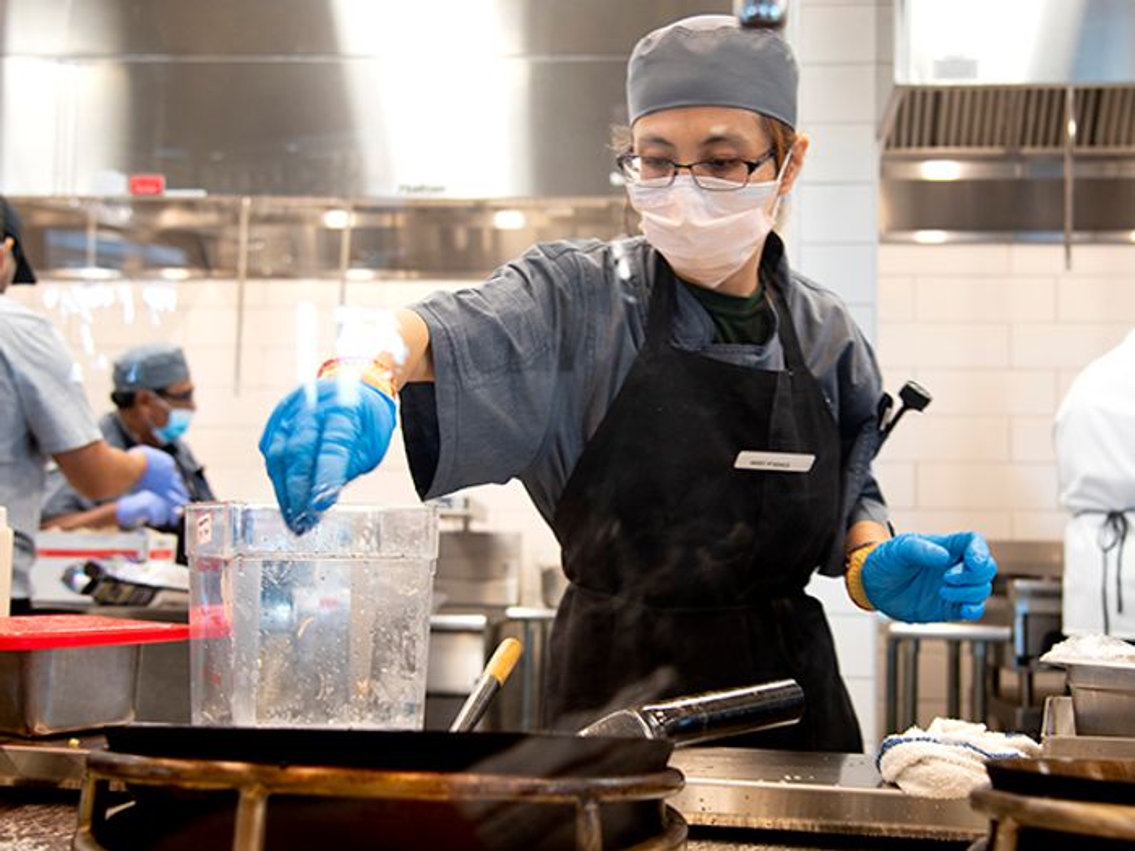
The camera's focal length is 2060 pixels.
> For this photo, is the blue nitrile glove at (325, 444) or the white name tag closer to the camera?
the blue nitrile glove
> the depth at point (448, 654)?
approx. 8.8 ft
> What's the camera depth reading for the clear plastic container?
approx. 5.5 ft
> Between the white face mask at (707, 226) and the white name tag at (775, 462), how far is it?
approx. 0.8 ft
> Camera-to-eyeglasses at (698, 171) range?
approx. 6.7 ft
> Please tell me the depth of the white face mask at (707, 226) as seen from the camera.
approx. 6.7 ft
> What's the range from the camera to point (745, 560)?
approx. 6.8 ft
> depth of point (819, 519)
approx. 7.0 ft
